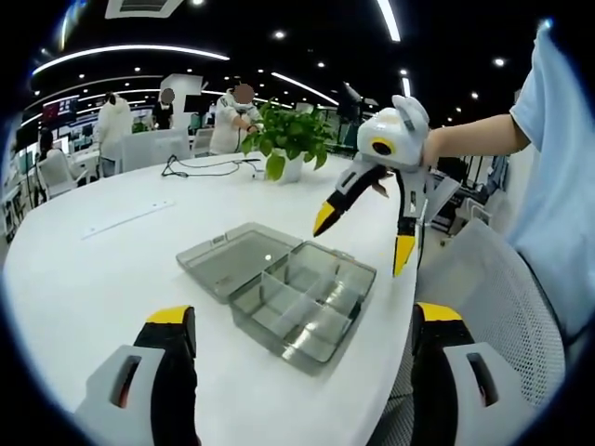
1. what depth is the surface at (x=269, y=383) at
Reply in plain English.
The surface at (x=269, y=383) sits 140 millimeters from the camera.
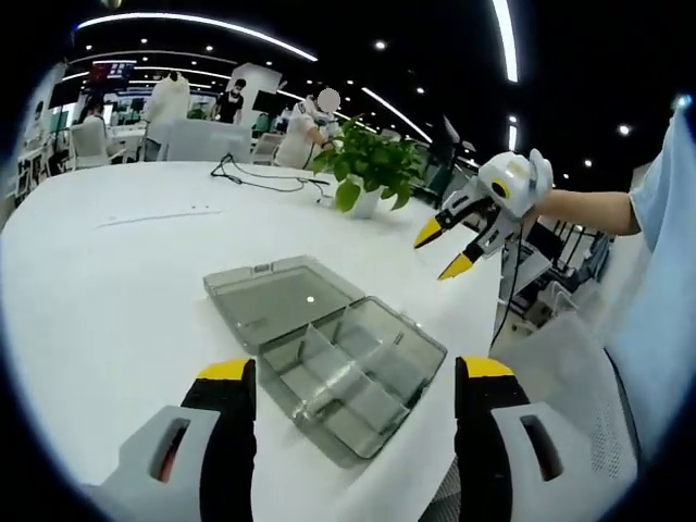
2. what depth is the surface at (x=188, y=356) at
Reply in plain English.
The surface at (x=188, y=356) sits 159 millimeters from the camera.
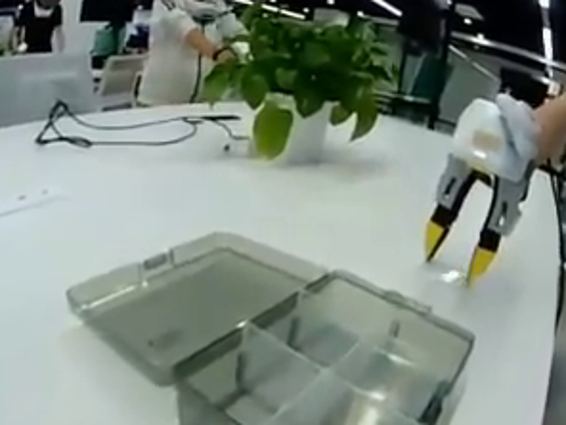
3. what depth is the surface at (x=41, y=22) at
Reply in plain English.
The surface at (x=41, y=22) sits 2992 millimeters from the camera.
